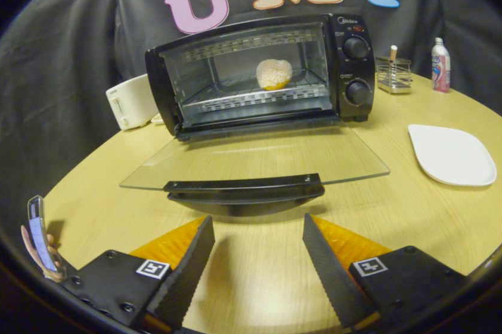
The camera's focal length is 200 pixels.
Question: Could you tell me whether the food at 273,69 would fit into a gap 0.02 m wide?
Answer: No

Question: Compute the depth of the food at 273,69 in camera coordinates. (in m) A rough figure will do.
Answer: Roughly 0.27 m

